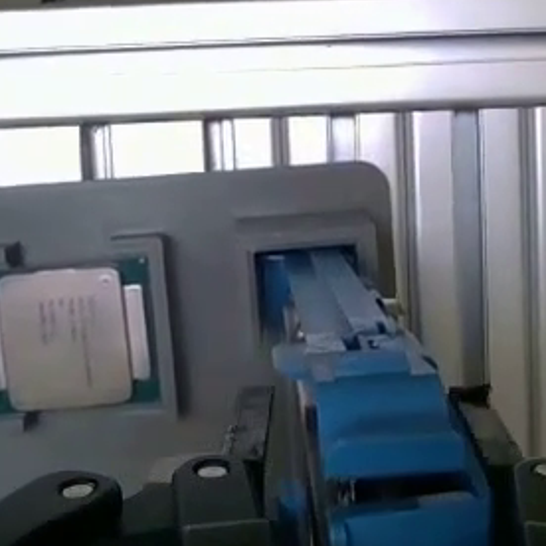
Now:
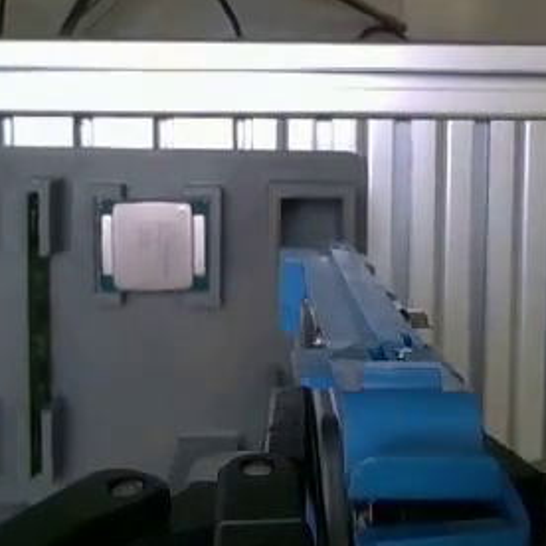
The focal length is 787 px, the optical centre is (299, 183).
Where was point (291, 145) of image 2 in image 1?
[280, 164]
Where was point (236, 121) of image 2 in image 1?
[194, 132]
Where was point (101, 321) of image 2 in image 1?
[1, 448]
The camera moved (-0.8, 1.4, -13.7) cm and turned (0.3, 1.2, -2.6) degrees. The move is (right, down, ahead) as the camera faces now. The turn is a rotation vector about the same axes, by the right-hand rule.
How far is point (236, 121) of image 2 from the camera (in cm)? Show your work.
Same point in image 1: (194, 132)
Lens distortion: small
With the camera's turn undone = (194, 132) rotated by (-0.3, -1.2, 2.6) degrees = (180, 131)
Disparity in x = 180 - 236 = -56 px
Pixels from centre = 180 - 299 = -119 px
Depth = (focal length × move right - pixels from centre × move ahead) / disparity = (787 × (-0.8) - (-119) × (-13.7)) / (-56) = (-629.6 - 1630.3) / (-56) = -2259.9 / (-56) = 40.4 cm
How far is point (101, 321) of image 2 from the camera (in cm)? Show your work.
Same point in image 1: (1, 448)
Lens distortion: small
With the camera's turn undone = (1, 448) rotated by (-0.3, -1.2, 2.6) degrees = (-31, 441)
Disparity in x = -31 - 101 = -132 px
Pixels from centre = -31 - 299 = -330 px
Depth = (focal length × move right - pixels from centre × move ahead) / disparity = (787 × (-0.8) - (-330) × (-13.7)) / (-132) = (-629.6 - 4521) / (-132) = -5150.6 / (-132) = 39.0 cm
